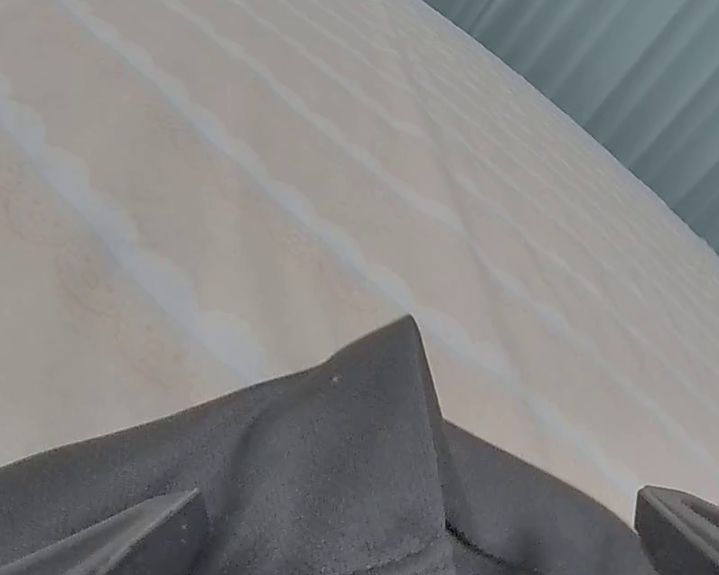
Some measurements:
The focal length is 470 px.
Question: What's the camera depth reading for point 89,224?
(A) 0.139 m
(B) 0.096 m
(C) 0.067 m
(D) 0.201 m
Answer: (A) 0.139 m

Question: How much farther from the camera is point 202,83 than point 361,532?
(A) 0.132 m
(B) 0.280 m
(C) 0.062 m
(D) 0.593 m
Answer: (A) 0.132 m

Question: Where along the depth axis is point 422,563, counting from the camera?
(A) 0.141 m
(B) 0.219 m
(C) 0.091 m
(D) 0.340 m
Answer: (C) 0.091 m

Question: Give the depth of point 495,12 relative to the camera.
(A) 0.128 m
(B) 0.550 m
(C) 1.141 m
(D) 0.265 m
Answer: (C) 1.141 m

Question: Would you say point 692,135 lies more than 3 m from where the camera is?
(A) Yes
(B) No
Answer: (B) No

